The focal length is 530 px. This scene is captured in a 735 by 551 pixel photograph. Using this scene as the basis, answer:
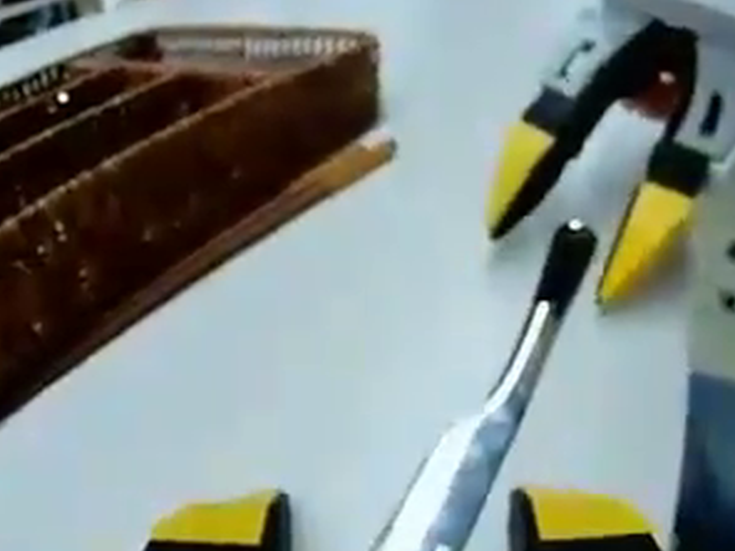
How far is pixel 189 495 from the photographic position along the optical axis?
0.407 ft

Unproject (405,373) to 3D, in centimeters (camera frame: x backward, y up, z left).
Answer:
(-15.9, -3.0, -1.2)

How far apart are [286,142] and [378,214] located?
6.3 cm

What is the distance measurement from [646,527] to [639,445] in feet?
0.181

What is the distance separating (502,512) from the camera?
0.390 feet

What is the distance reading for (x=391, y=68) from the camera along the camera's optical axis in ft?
1.403

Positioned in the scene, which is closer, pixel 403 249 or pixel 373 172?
pixel 403 249

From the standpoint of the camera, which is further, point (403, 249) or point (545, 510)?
point (403, 249)

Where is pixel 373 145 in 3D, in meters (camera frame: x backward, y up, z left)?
(-0.278, 0.070, -0.003)

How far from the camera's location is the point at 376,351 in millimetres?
166

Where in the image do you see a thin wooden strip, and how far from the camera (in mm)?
[289,212], 232 mm

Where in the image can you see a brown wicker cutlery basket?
(130, 281)

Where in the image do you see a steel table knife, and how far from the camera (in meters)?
[440, 507], 0.121 meters

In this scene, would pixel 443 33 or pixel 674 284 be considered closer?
pixel 674 284

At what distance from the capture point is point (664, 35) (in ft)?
0.622

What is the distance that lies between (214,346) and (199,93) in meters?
0.182

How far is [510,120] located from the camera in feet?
1.069

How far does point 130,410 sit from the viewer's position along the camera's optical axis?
0.480 ft

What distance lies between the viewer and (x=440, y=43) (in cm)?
50.9

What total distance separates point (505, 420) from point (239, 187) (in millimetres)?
154
